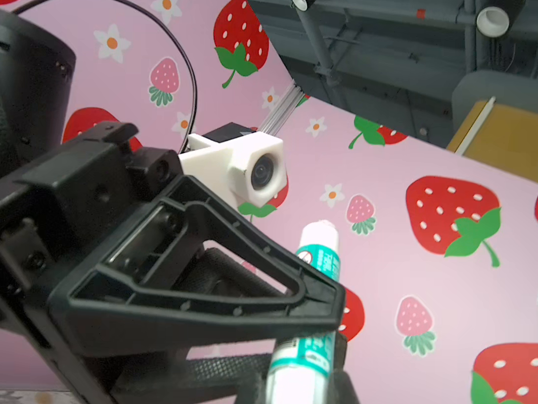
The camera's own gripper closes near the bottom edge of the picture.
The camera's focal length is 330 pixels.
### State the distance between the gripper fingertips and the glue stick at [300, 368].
8 millimetres

